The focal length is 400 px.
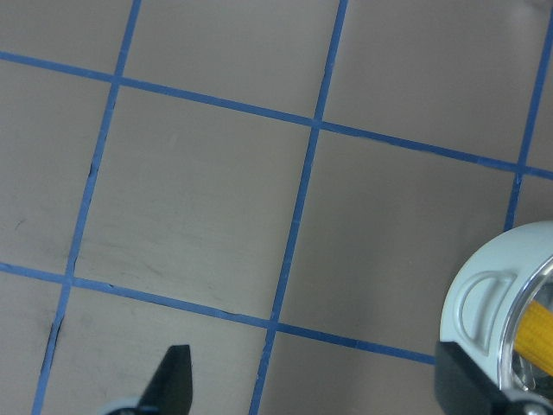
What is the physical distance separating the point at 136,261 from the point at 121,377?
0.429 ft

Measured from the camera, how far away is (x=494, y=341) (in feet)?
1.07

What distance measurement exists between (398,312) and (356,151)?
0.19 m

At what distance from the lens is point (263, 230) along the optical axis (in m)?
0.46

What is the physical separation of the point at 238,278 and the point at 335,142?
0.19 m

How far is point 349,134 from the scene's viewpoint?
18.31 inches

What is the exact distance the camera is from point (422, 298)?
455mm

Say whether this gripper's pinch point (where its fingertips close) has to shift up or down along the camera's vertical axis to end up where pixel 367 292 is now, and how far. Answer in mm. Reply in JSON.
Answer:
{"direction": "down", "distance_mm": 39}

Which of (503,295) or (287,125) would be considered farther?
(287,125)

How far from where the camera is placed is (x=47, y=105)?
0.47m

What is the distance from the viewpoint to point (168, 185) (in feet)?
1.51

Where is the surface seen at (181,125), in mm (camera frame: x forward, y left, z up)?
(464, 114, 94)

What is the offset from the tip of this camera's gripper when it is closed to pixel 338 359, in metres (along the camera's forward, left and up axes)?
(0.291, -0.054, -0.114)

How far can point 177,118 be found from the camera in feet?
1.52

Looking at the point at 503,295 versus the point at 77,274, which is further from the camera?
the point at 77,274

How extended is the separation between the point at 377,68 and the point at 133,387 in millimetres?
460

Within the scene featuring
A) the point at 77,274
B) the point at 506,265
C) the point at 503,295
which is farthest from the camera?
the point at 77,274

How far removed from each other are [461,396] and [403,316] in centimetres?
34.7

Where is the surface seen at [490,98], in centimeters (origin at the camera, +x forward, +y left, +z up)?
(46.8, -24.7, 12.7)

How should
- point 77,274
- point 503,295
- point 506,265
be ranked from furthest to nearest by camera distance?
1. point 77,274
2. point 506,265
3. point 503,295

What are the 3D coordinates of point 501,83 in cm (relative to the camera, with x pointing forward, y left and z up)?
(46.9, -26.0, 14.5)

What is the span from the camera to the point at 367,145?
18.28 inches

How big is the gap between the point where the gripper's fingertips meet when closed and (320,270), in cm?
29.8

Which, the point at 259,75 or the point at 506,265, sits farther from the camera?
the point at 259,75

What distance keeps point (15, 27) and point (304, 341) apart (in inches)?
19.65

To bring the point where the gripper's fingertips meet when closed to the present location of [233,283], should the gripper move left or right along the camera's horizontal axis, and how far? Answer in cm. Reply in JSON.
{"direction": "left", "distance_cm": 6.5}

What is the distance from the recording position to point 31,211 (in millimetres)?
459
